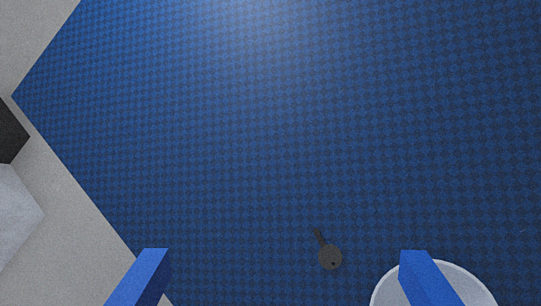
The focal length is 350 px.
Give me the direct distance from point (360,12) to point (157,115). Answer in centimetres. 29.1 cm.
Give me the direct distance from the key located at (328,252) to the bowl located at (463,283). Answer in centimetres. 13.0 cm.
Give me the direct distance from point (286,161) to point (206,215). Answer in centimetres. 12.1 cm.
